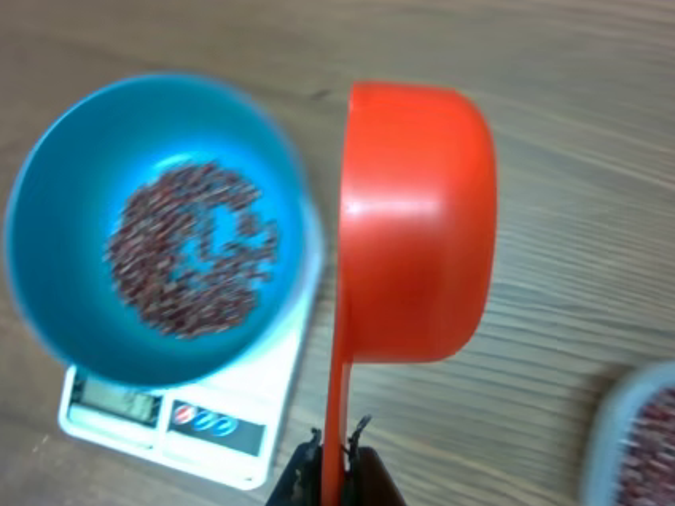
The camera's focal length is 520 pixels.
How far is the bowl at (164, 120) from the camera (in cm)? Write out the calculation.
Actual size: about 16.4 cm
Edges: (5, 231), (304, 231)
Size in the image = 304 - 5 = 299 px
Depth = focal length * actual size / size in the image = 520 * 16.4 / 299 = 28.5 cm
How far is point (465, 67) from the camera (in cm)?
36.3
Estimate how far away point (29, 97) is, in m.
0.397
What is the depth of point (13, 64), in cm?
40.1
